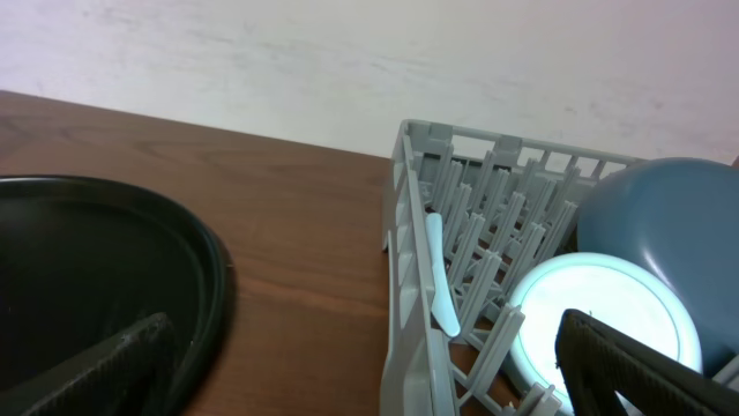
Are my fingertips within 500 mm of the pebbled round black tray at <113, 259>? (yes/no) Yes.
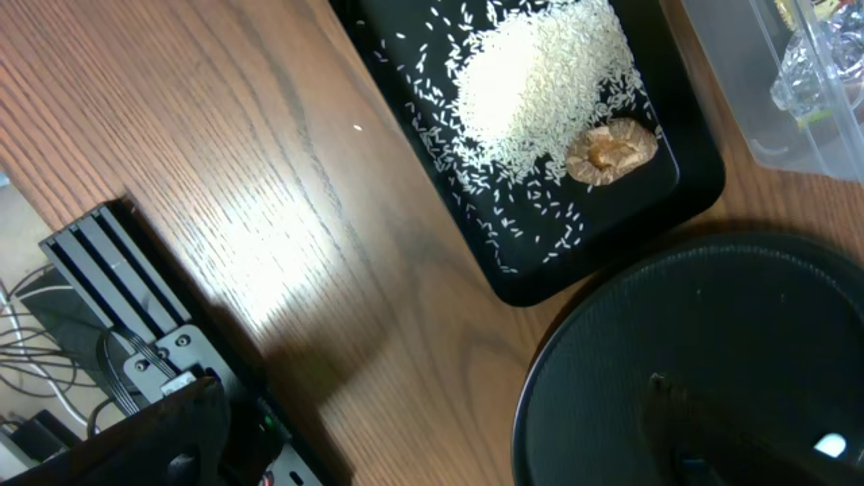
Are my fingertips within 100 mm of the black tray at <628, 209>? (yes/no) No.
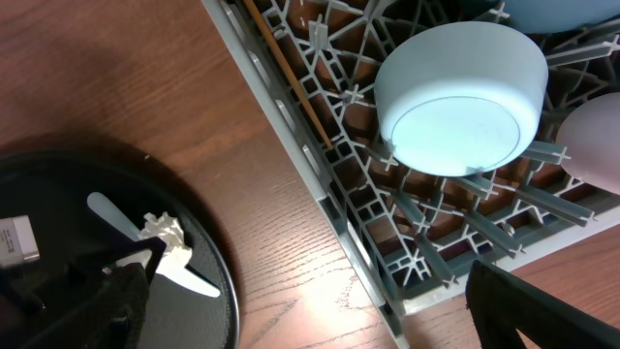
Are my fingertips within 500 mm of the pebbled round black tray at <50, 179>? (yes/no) Yes.
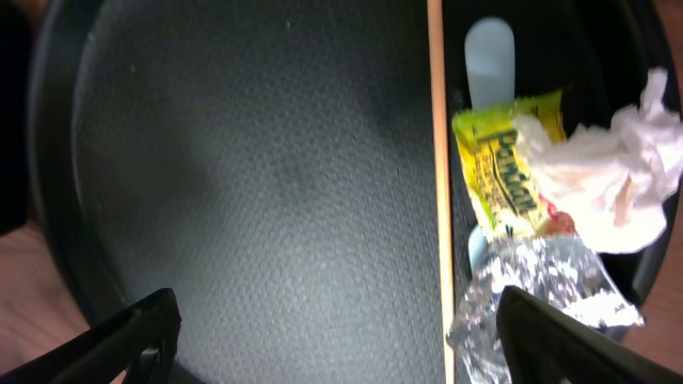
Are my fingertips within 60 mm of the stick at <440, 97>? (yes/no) No.
